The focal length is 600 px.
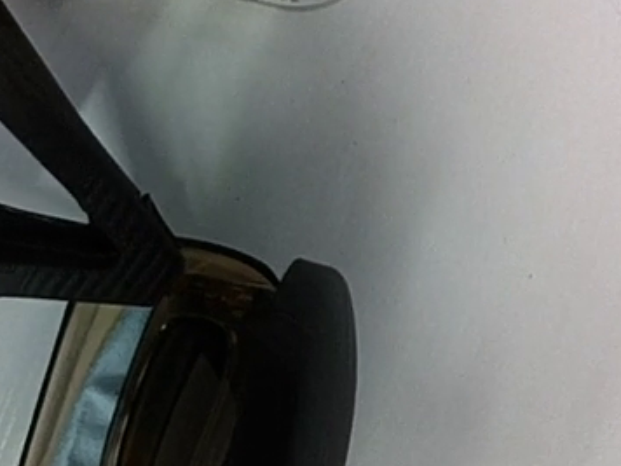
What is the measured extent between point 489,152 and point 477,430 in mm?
80

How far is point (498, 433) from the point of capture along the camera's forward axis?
0.522ft

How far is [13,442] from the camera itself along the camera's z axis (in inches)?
5.92

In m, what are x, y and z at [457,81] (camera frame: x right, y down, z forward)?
(0.046, -0.047, 0.179)

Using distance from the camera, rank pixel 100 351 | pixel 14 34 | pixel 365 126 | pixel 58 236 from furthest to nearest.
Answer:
pixel 365 126
pixel 100 351
pixel 58 236
pixel 14 34

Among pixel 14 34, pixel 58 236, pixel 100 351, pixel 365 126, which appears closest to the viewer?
pixel 14 34

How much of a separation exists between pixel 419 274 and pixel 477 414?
0.04m

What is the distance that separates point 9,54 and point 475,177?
0.427 ft

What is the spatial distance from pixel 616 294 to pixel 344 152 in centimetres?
9.4

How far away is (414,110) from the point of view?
176 millimetres

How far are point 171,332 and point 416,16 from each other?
122 mm

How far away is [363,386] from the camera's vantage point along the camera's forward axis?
0.16 m

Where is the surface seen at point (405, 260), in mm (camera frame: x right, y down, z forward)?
(27, 8, 167)

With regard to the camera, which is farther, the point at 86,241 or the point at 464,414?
the point at 464,414

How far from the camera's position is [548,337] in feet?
0.54

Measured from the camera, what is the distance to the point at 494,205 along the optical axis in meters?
0.17

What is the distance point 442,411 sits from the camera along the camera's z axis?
0.523 feet

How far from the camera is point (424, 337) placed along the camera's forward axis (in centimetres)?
16.3

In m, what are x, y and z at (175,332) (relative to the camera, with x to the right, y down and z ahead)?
(-0.034, 0.025, 0.147)

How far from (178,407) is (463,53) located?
0.14 metres

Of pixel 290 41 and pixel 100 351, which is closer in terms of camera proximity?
pixel 100 351

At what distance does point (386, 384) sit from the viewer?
160mm
